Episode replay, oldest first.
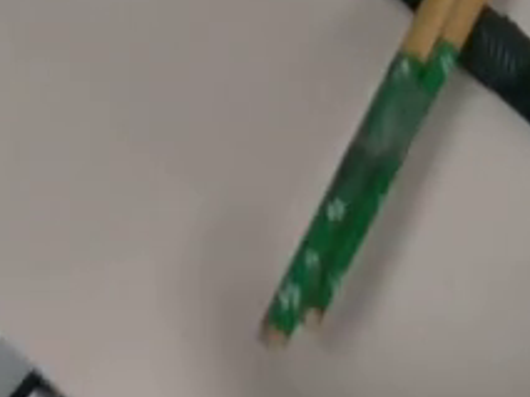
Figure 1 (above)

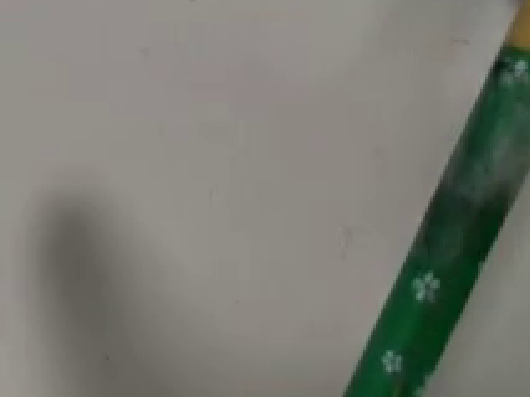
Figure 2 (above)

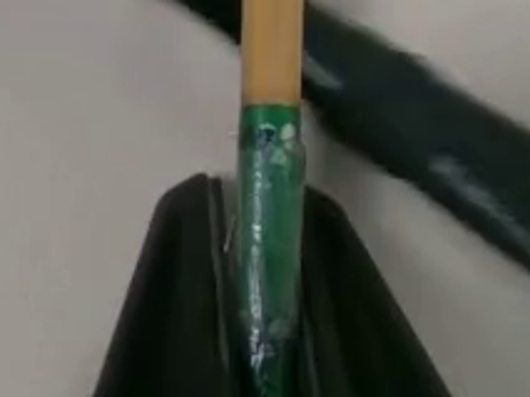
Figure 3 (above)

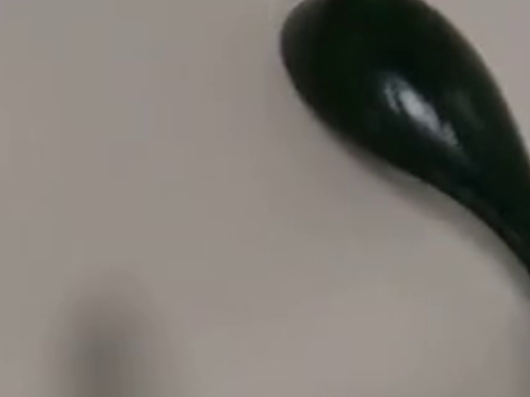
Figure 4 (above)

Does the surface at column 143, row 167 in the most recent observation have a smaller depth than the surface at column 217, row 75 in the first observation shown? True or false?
True.
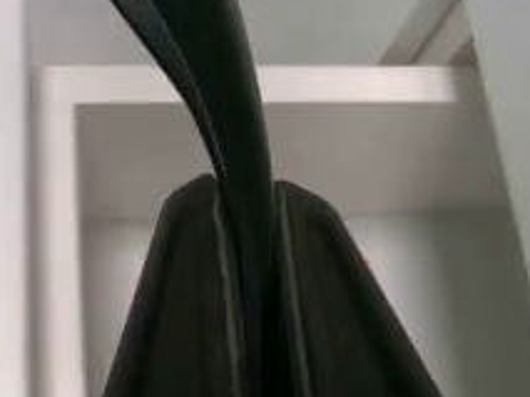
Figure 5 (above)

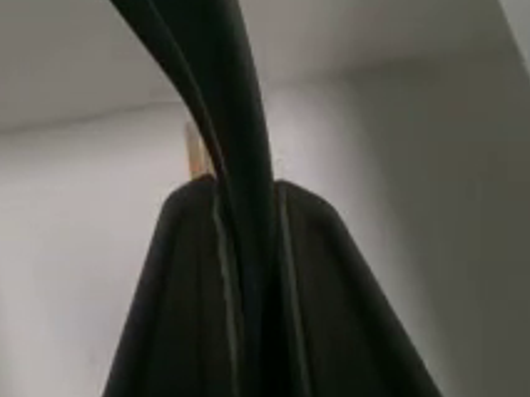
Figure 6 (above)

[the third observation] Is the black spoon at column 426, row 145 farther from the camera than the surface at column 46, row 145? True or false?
False.
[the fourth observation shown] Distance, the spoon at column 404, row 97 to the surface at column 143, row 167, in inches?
2.8 inches.
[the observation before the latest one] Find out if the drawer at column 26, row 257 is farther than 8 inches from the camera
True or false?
True.
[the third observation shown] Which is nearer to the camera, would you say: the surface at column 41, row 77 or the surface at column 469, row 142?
The surface at column 469, row 142.
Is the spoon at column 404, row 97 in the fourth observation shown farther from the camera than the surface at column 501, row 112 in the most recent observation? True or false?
False.
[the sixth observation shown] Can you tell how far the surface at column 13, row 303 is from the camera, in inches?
12.6 inches.
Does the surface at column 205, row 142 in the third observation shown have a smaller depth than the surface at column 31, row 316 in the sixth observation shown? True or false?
True.
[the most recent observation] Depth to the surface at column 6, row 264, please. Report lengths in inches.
12.7 inches.
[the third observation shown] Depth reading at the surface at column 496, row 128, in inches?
5.0 inches.
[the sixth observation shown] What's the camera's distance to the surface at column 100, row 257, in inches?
13.3 inches.
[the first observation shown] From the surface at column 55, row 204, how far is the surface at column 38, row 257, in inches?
0.7 inches.
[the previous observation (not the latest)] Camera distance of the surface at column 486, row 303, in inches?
19.3 inches.
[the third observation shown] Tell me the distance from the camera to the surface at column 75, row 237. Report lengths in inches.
6.1 inches.
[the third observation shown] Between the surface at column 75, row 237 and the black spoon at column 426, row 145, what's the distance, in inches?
2.7 inches.
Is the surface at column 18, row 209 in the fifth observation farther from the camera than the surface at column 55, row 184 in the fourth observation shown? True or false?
True.
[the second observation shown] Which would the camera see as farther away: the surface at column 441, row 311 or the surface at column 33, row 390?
The surface at column 33, row 390.
